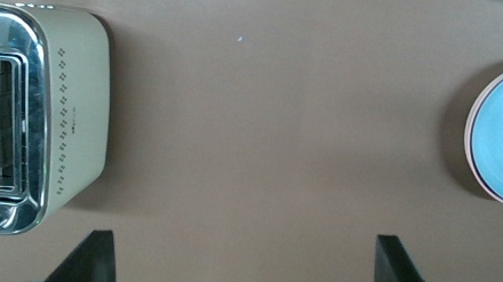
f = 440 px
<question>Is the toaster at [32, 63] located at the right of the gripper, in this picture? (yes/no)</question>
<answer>No</answer>
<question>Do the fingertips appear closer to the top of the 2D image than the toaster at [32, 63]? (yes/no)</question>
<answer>No</answer>
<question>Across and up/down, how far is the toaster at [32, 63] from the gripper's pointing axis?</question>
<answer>Left by 23.4cm / up by 6.6cm</answer>
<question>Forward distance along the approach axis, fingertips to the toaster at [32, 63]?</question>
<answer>Roughly 28.9cm</answer>
